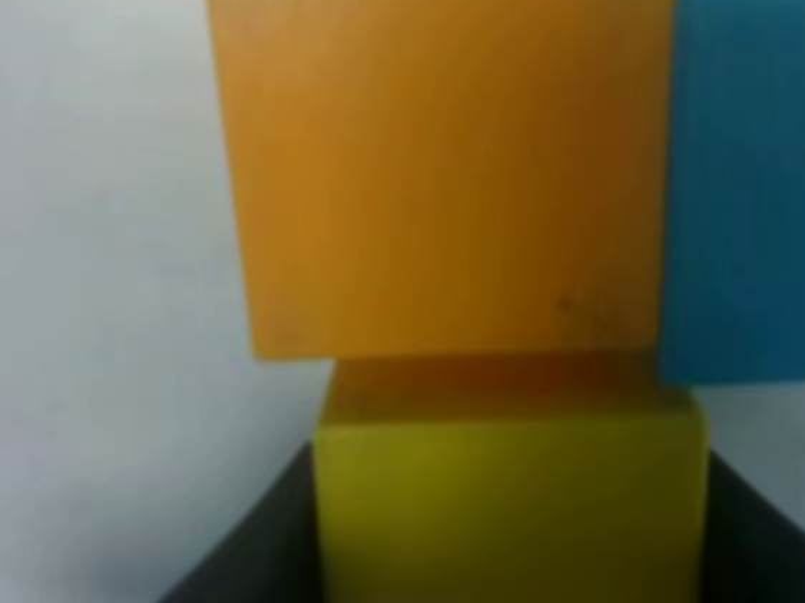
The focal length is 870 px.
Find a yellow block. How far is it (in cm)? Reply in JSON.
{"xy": [509, 509], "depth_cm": 10.6}
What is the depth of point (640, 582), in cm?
10.9
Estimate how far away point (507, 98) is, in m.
0.09
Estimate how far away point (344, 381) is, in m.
0.11
